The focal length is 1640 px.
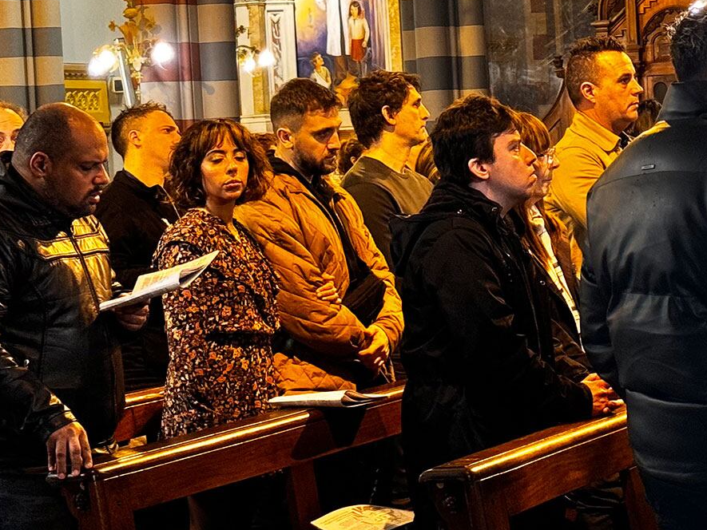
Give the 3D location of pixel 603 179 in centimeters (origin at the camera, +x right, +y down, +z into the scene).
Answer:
(49, -17, 316)

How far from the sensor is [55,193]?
13.7 ft

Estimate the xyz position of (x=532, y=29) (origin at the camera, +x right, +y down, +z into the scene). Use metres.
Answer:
(1.93, -2.55, 17.66)

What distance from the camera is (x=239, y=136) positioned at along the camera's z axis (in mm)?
5088

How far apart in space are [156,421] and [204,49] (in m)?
8.22

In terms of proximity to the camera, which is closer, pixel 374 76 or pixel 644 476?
pixel 644 476

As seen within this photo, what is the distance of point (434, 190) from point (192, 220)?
3.20 ft

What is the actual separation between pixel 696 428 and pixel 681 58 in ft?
2.34

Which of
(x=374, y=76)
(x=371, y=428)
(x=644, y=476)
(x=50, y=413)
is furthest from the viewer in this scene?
(x=374, y=76)

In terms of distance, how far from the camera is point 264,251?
5.23 meters

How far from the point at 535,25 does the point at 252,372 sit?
43.6 feet

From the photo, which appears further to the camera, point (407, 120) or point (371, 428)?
point (407, 120)

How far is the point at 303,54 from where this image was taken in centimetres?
2038

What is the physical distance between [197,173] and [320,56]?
601 inches

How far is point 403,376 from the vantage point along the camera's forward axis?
6567 mm

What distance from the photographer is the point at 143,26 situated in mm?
13749

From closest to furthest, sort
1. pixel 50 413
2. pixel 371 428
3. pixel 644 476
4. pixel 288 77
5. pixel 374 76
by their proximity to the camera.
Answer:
1. pixel 644 476
2. pixel 50 413
3. pixel 371 428
4. pixel 374 76
5. pixel 288 77

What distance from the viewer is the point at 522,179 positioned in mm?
4165

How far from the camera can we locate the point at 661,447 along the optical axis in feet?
9.93

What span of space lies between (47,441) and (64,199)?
2.06 ft

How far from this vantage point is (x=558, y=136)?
1562 cm

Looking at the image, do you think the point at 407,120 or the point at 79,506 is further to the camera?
the point at 407,120

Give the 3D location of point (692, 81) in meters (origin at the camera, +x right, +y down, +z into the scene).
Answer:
(0.64, -0.35, 3.08)
